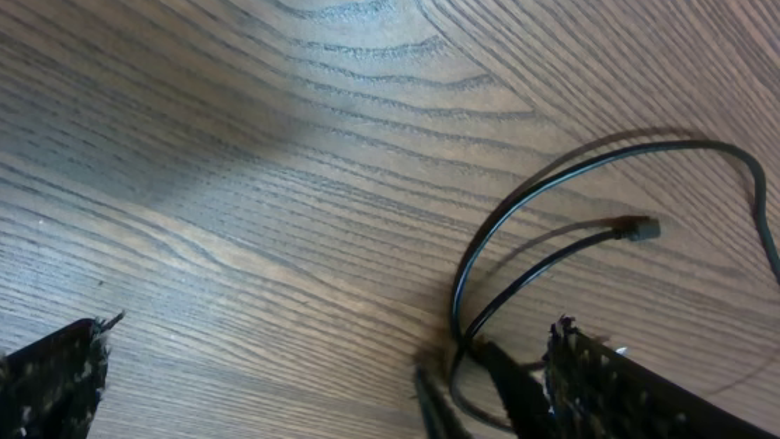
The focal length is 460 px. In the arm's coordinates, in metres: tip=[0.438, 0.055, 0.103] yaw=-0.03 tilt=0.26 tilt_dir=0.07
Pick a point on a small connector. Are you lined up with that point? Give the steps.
Small connector: pixel (634, 227)
Going straight down, the gripper lands at: (263, 161)
Offset right in the image ~ 0.215 m
Offset up in the image ~ -0.062 m
Image right, in the arm's axes = (cos(yaw), sin(yaw)) = (cos(-0.03), sin(-0.03)) = (1.000, -0.030)
Image up, in the arm's axes = (-sin(yaw), cos(yaw)) = (0.030, 1.000)
Move = offset right * image right + offset up * image up = 0.215 * (1.000, -0.030) + (-0.062) * (0.030, 1.000) = (0.213, -0.068) m
Target = tip + move = (0.438, 0.055) + (0.213, -0.068) = (0.651, -0.013) m
Length of the move = sqrt(0.213**2 + (-0.068)**2) = 0.224 m
Lined up (within 0.02 m)? 0.224 >= 0.02, so no
